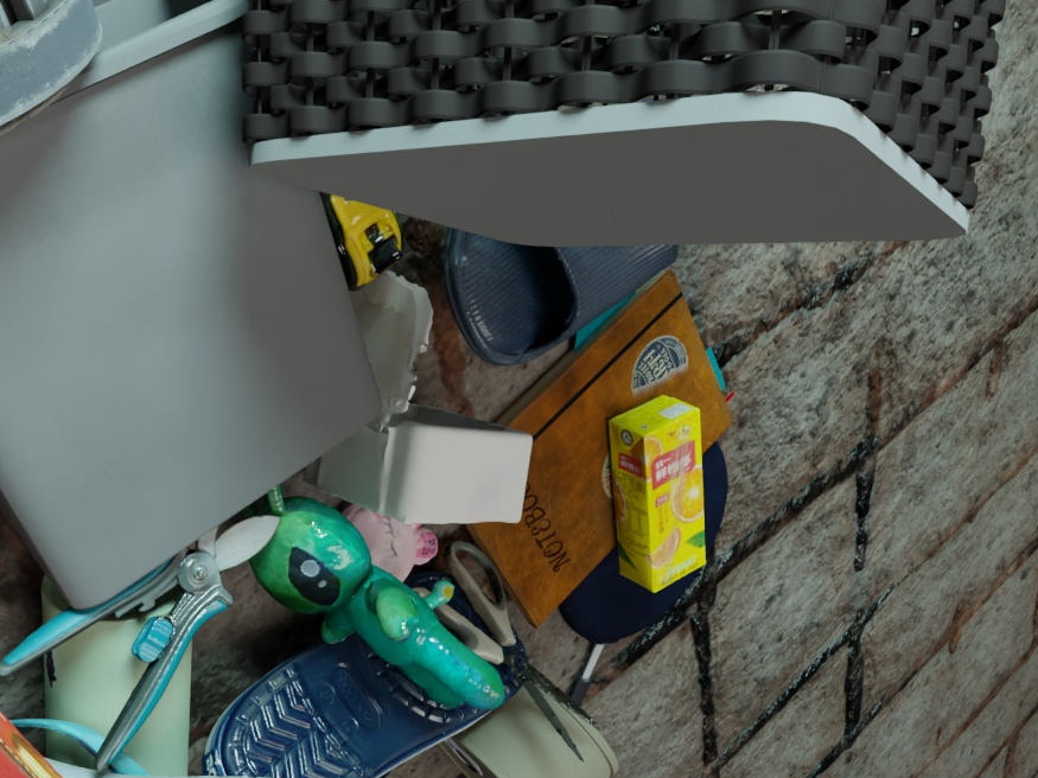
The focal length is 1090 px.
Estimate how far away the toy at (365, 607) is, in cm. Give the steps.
Edge pixels: (264, 546), (505, 697)
True span across the line of sight ≈ 15.8 cm
Span in the image = sqrt((505 - 264)^2 + (697 - 546)^2) = 284 px
Distance from the camera = focal length * true span / span in the image = 1090 * 15.8 / 284 = 60.6 cm
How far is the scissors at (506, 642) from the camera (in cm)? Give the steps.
Edge pixels: (450, 546), (584, 762)
True span across the line of sight ≈ 16.6 cm
Span in the image = sqrt((584 - 450)^2 + (762 - 546)^2) = 254 px
Distance from the camera = focal length * true span / span in the image = 1090 * 16.6 / 254 = 71.2 cm
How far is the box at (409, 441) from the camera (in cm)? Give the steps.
Edge pixels: (409, 281), (409, 524)
True span across the line of sight ≈ 13.8 cm
Span in the image = 524 - 281 = 243 px
Distance from the camera = focal length * true span / span in the image = 1090 * 13.8 / 243 = 61.9 cm
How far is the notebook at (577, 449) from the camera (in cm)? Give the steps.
Edge pixels: (699, 331), (487, 555)
True span across the line of sight ≈ 22.5 cm
Span in the image = sqrt((699 - 487)^2 + (555 - 331)^2) = 308 px
Distance from the camera = focal length * true span / span in the image = 1090 * 22.5 / 308 = 79.6 cm
